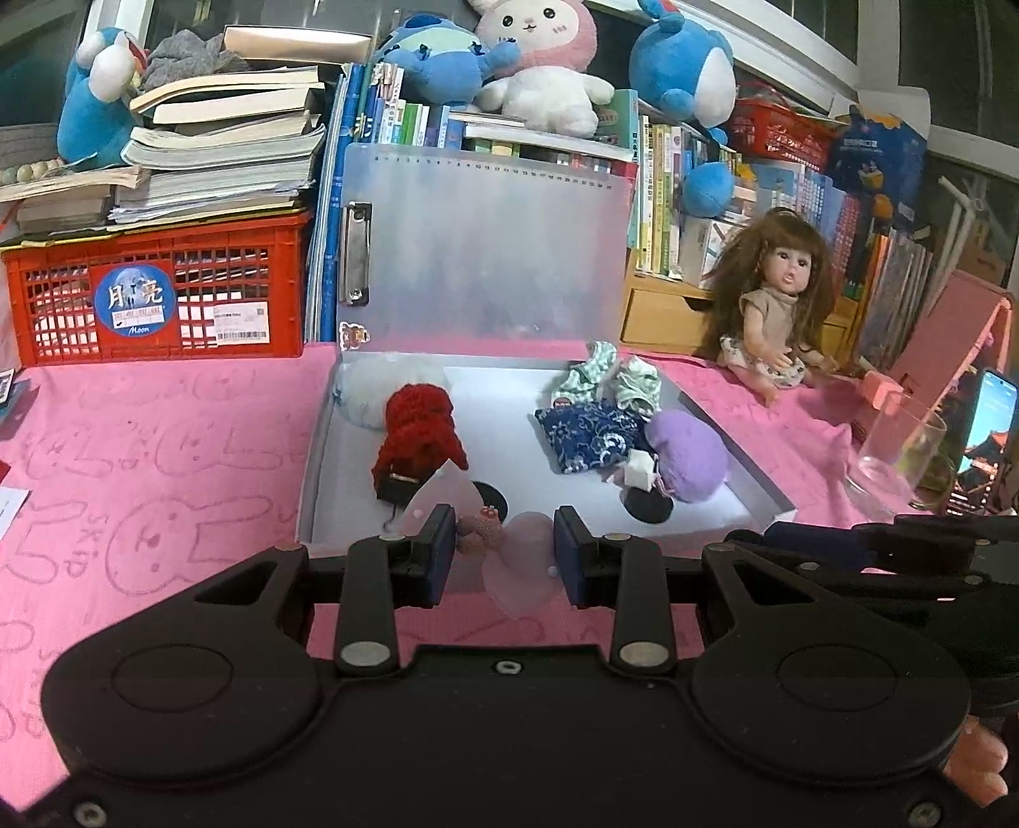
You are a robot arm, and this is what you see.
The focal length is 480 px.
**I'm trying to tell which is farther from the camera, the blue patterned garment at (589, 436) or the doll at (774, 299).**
the doll

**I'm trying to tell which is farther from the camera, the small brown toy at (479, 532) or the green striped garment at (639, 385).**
the green striped garment

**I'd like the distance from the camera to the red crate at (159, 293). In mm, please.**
about 378 millimeters

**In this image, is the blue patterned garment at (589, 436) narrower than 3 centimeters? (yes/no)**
no

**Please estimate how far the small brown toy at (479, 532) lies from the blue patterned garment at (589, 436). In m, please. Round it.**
about 0.20 meters

